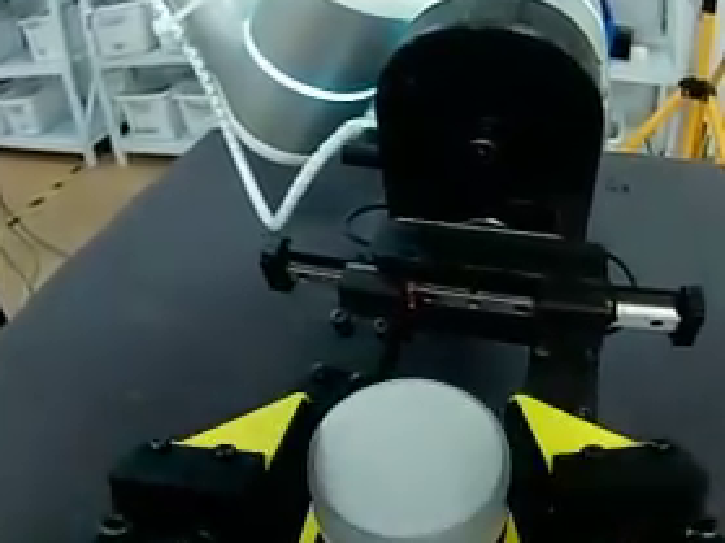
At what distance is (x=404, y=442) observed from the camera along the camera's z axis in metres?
0.10

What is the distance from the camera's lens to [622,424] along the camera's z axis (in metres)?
0.31

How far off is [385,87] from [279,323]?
295mm

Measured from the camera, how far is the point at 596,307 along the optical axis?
0.15m

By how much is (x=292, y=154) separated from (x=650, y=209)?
0.36 metres

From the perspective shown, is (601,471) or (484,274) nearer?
(601,471)

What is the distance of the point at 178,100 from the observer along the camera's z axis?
6.602 feet

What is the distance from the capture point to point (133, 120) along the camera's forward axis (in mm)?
2200

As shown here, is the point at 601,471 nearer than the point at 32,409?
Yes

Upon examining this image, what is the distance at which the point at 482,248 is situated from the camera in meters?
0.17

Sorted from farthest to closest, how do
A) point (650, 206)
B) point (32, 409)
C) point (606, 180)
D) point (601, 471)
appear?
1. point (606, 180)
2. point (650, 206)
3. point (32, 409)
4. point (601, 471)

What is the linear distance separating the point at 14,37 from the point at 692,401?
3231 millimetres

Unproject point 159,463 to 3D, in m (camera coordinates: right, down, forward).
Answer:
(-0.033, 0.032, 0.081)

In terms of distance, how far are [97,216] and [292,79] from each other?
1981 millimetres

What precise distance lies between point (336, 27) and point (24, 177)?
2.75 m

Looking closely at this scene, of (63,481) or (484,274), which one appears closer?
(484,274)

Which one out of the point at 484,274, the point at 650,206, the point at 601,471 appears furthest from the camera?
the point at 650,206

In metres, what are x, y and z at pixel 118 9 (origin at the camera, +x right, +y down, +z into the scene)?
(-1.014, -1.017, 1.869)

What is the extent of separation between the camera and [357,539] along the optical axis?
0.285 ft

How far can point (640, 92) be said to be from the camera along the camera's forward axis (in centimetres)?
167.2

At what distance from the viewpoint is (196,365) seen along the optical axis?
1.280 ft

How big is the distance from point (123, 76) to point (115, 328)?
84.43 inches

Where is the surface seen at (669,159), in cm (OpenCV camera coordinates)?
(36.4, -12.7, 57.0)
